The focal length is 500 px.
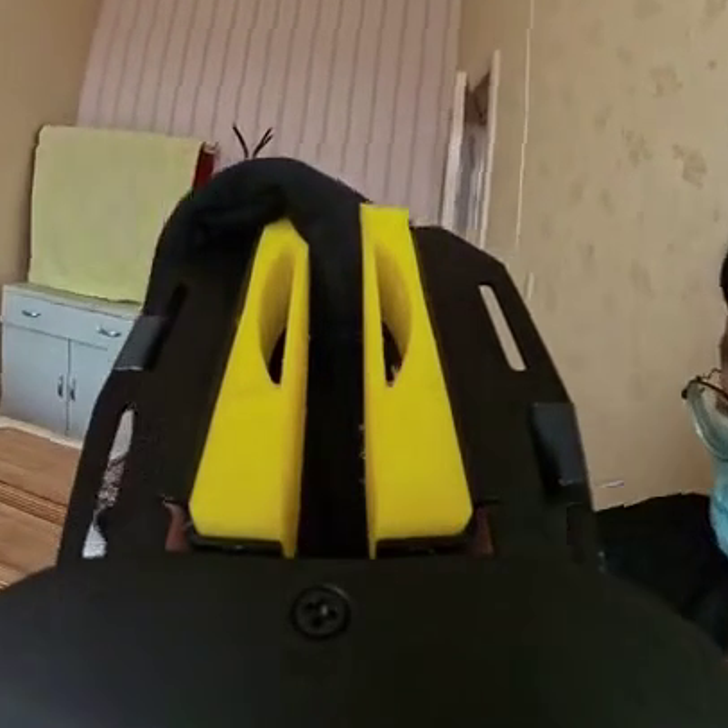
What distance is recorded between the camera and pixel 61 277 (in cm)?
242.8

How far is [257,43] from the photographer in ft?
8.145

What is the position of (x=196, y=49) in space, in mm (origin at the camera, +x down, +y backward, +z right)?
(-1810, -2471, -1013)

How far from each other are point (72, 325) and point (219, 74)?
164.9 cm

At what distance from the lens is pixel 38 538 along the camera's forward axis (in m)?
1.074

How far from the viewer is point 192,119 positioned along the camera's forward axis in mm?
2558

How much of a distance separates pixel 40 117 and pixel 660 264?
298.7cm

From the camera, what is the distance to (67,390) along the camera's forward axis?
241.5 cm

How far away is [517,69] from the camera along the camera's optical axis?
1473 mm

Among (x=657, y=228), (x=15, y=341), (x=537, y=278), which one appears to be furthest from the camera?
(x=15, y=341)

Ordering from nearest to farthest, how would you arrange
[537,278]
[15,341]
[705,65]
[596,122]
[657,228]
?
[705,65], [657,228], [596,122], [537,278], [15,341]

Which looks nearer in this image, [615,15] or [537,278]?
[615,15]

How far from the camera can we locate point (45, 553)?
3.418 ft

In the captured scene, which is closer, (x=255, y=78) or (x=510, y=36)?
(x=510, y=36)

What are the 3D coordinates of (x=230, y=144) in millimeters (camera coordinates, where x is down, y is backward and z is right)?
(-1214, -2596, -767)

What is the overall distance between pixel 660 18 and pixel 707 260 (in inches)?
18.13

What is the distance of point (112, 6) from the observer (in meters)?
2.369

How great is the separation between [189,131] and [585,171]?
2.368 metres

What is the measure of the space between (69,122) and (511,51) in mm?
2573

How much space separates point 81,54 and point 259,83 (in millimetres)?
1178

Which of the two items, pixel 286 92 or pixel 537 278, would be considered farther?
pixel 286 92

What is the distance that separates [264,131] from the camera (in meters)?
2.590

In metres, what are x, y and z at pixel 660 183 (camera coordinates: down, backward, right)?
(-0.266, -0.708, 0.492)
